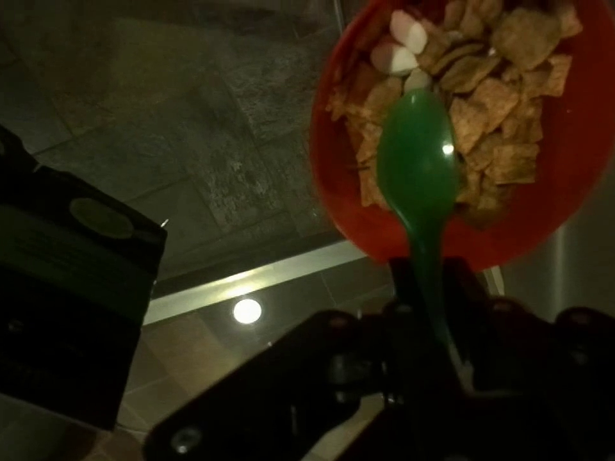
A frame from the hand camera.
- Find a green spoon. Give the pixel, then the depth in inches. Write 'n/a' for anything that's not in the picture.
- <417, 153>, 7 in
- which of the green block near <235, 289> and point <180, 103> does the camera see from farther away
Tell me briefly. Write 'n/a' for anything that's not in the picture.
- n/a
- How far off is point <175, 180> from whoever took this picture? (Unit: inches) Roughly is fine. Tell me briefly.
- I'd say 41 in.
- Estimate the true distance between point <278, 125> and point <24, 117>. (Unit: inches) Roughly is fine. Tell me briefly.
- Approximately 18 in.
